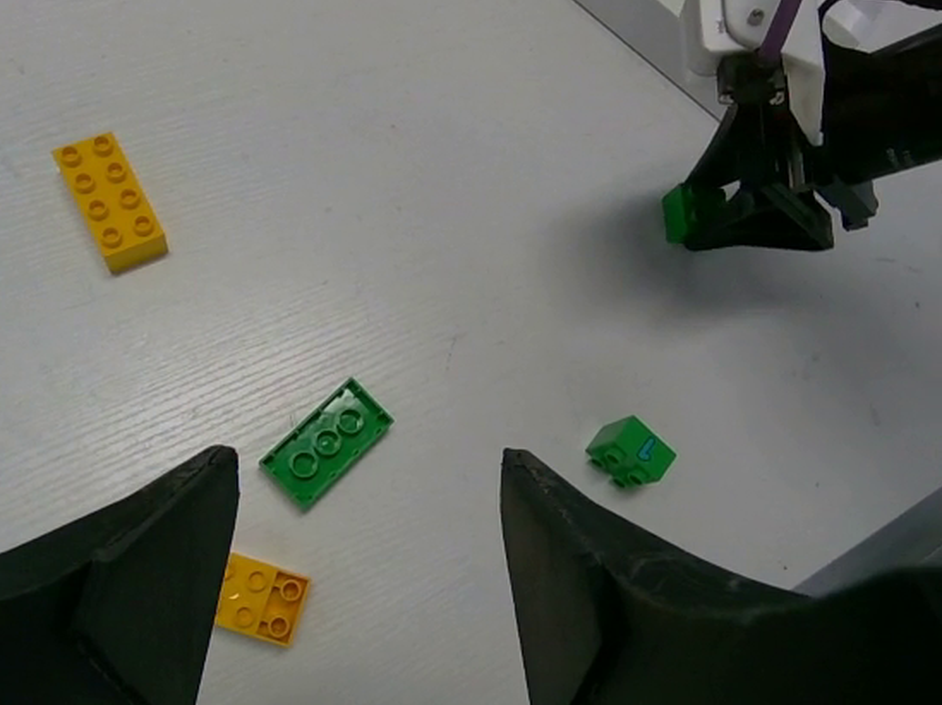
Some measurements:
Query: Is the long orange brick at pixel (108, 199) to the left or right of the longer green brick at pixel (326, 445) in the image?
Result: Left.
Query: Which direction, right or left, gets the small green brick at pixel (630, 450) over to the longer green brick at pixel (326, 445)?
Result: Left.
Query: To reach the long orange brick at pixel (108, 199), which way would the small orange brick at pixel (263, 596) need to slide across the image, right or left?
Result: Left.
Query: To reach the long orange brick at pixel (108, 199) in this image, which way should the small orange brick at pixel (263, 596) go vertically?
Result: Up.
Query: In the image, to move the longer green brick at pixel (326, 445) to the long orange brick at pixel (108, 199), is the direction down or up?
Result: Up.
